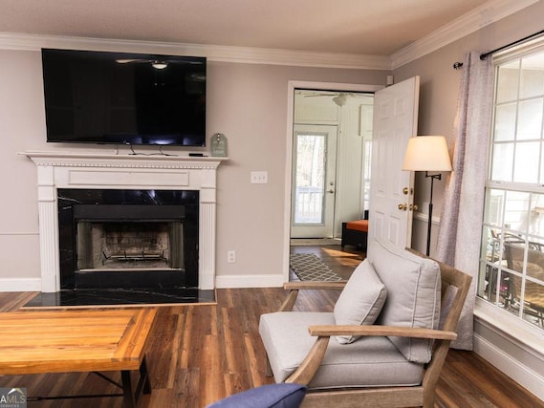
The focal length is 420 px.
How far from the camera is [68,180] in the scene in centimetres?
395

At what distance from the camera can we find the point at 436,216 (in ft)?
11.7

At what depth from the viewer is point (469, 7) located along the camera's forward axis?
2965 mm

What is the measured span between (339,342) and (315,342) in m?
0.15

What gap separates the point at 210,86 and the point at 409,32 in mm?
1912

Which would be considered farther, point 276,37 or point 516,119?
point 276,37

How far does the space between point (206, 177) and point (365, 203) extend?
3.88 metres

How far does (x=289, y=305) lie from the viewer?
8.29 feet

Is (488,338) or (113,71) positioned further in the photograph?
(113,71)

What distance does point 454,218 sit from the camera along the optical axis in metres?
3.05

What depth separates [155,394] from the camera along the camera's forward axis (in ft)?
7.66

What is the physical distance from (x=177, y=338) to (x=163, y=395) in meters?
0.77

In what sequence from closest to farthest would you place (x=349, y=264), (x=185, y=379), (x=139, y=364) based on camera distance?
(x=139, y=364) → (x=185, y=379) → (x=349, y=264)

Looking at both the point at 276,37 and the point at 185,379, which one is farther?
the point at 276,37

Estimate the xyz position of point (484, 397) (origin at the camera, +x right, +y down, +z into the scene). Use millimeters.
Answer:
(1198, 1096, 2369)

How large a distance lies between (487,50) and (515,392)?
7.33 ft

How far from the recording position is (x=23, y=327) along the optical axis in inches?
88.3

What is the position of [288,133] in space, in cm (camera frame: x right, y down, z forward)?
(17, -74, 438)

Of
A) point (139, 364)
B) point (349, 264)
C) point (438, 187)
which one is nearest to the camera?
point (139, 364)

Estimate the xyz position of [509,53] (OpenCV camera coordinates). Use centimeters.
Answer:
(155, -99, 274)

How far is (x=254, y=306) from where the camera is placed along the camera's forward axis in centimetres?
384

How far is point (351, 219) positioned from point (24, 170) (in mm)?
5053

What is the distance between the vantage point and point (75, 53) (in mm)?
3814
